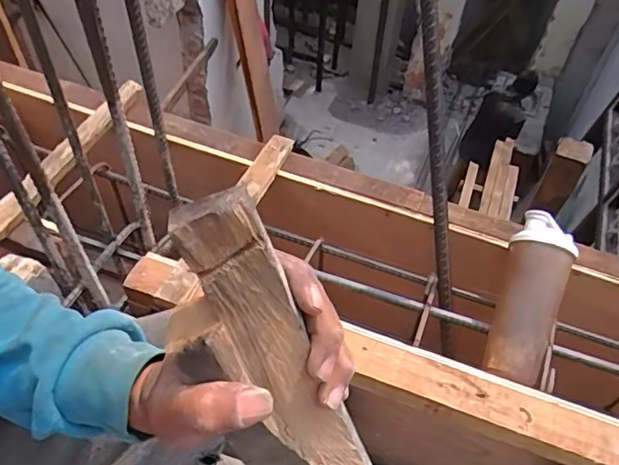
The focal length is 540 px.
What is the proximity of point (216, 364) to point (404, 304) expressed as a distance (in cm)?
51.0

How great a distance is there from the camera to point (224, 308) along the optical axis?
0.242 m

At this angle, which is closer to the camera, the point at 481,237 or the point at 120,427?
the point at 120,427

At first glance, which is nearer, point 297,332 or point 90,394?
point 297,332

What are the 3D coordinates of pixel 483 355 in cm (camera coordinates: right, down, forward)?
(23.7, 16.7, 70.9)

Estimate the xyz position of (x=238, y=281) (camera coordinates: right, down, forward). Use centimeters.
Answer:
(-3.1, 2.2, 24.1)

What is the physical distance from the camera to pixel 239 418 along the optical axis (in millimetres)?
243

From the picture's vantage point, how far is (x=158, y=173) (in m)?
0.827

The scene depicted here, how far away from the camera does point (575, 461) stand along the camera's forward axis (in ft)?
1.795

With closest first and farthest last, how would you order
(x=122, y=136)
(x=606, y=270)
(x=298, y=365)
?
(x=298, y=365)
(x=122, y=136)
(x=606, y=270)

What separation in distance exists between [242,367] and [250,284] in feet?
0.144

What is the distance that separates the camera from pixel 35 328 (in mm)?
336

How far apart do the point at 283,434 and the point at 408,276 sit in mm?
504

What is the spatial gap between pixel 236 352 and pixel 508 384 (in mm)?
450

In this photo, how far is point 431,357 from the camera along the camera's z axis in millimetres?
616

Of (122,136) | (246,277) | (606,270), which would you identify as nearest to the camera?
(246,277)

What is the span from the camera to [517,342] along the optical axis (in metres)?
0.697

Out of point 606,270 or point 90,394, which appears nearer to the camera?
point 90,394

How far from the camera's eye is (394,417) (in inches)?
29.34

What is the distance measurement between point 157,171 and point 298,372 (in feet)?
2.030

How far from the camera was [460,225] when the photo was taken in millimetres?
759

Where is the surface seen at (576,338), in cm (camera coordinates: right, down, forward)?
(36.2, 14.4, 70.4)

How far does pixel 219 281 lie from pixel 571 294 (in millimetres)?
657
